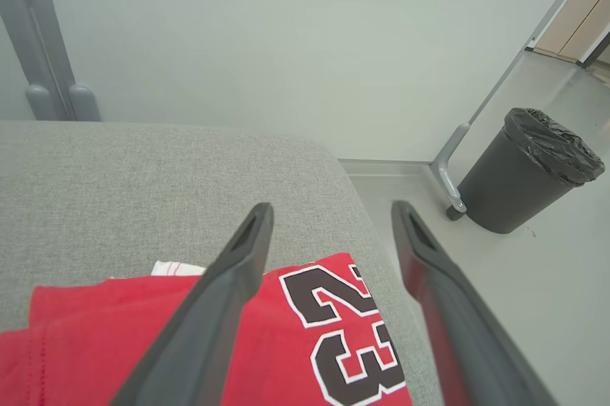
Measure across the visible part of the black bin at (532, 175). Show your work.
True size ≈ 38.1 cm
Opposite edges: (494, 232), (565, 128)
Size in the image = sqrt((565 - 494)^2 + (232 - 128)^2) = 126 px
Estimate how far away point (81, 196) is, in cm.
26.0
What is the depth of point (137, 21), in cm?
49.9
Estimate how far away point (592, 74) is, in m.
3.306
